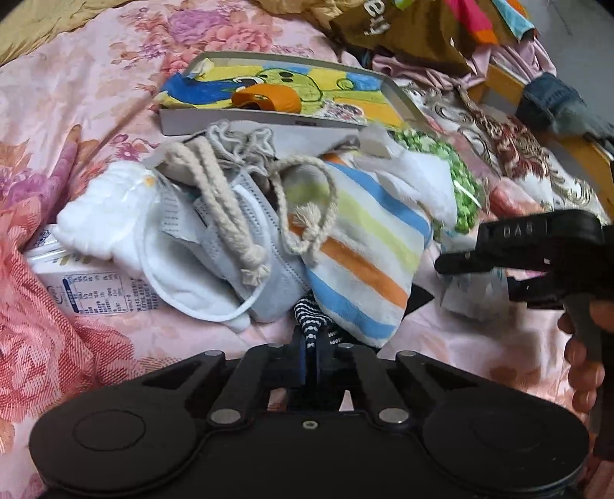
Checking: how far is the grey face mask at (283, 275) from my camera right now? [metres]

0.148 metres.

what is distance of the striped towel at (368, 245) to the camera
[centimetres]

15.2 centimetres.

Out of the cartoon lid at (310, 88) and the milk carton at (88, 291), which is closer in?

The milk carton.

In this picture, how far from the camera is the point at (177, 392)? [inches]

2.6 inches.

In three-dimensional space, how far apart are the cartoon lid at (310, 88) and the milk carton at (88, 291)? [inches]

17.0 inches.

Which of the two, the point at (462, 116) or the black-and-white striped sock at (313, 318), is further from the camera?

The point at (462, 116).

